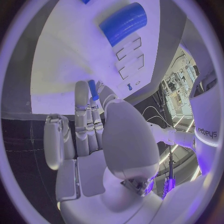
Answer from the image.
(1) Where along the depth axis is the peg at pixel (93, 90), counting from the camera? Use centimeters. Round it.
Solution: That's 13 cm.
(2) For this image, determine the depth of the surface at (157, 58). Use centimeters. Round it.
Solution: The depth is 14 cm.
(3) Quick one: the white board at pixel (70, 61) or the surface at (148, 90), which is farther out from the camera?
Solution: The surface at (148, 90), by depth.
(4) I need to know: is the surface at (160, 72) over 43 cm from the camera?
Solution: No
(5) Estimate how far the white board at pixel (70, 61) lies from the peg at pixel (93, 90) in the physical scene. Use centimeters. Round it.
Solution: About 7 cm apart.
